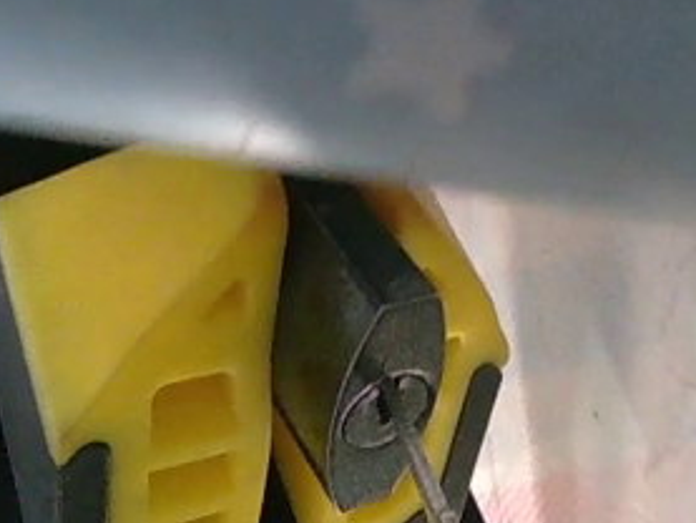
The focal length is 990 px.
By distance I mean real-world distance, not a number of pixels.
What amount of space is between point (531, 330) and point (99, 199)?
303mm

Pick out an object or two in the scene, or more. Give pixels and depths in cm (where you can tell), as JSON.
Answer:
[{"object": "key", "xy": [443, 506]}, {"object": "padlock", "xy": [355, 315], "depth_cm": 10.2}]

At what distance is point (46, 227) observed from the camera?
4.50 inches

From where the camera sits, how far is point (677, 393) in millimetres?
244

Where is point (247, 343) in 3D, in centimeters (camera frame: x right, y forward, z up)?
(-1.1, 11.3, -0.9)

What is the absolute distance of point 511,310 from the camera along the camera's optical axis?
0.428 metres

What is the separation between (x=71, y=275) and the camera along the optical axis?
0.111m

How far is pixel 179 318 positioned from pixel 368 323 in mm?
21

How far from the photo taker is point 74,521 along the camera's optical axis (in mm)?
114

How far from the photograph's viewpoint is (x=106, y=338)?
10.7 cm

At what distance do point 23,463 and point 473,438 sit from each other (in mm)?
58

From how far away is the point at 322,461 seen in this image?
0.373ft

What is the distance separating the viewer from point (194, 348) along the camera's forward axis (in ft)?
0.360

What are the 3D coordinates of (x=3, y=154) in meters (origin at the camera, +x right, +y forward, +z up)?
(-0.059, 0.179, 0.018)

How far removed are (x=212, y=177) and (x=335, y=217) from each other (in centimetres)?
1.4
